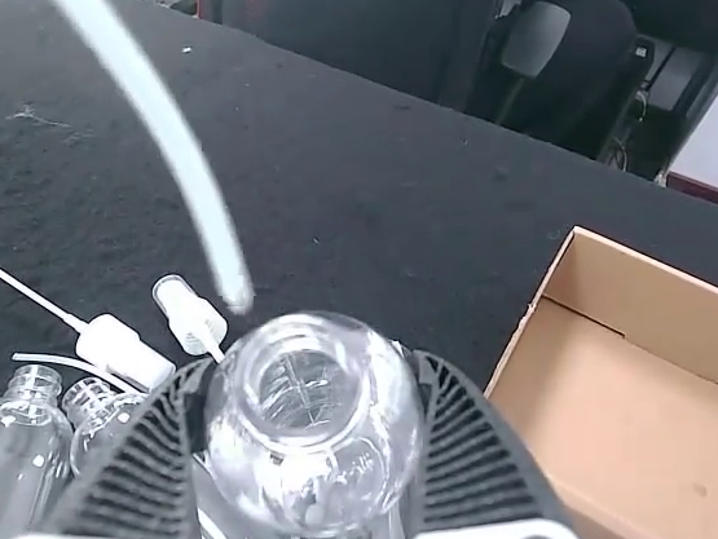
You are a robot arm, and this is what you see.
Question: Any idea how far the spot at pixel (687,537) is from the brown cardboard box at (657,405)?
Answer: 6.2 cm.

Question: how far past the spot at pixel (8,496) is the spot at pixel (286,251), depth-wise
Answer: 13.8 cm.

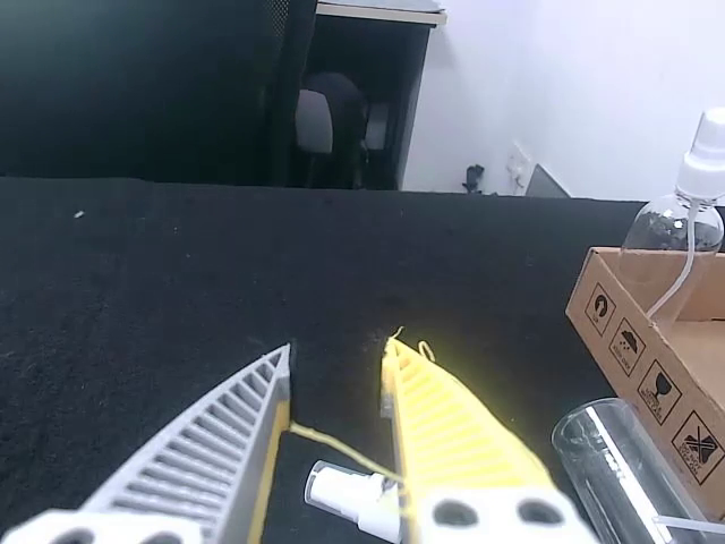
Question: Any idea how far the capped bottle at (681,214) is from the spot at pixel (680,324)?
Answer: 12.7 cm.

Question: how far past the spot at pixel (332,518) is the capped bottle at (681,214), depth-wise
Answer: 4.8 cm.

